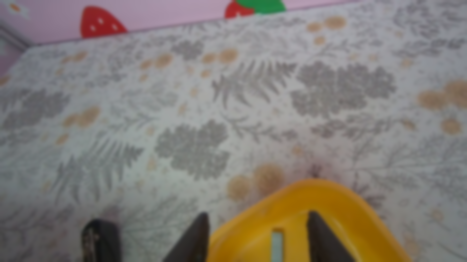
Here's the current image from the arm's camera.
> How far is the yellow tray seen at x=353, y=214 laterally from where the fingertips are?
right by 87 mm
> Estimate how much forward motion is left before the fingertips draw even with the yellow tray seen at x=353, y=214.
around 48 mm
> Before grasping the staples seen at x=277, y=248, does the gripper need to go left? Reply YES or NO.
NO
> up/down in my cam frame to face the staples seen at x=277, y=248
down
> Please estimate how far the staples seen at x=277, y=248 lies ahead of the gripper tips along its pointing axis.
around 51 mm
